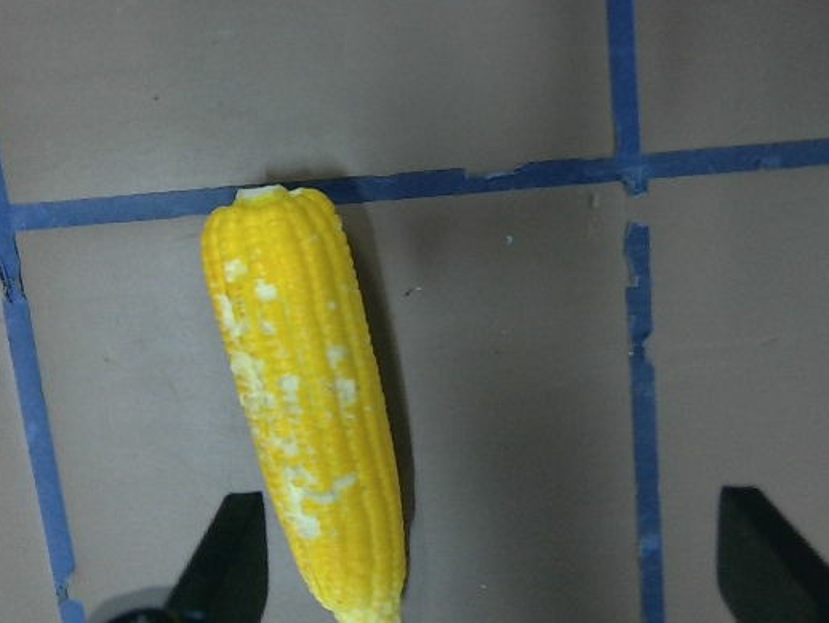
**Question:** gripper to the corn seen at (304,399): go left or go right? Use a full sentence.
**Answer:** To reach the corn seen at (304,399), the hand has to go left.

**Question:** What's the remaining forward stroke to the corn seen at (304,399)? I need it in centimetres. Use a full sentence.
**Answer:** The corn seen at (304,399) lies ahead of the gripper tips, along the gripper axis, by 8 centimetres.

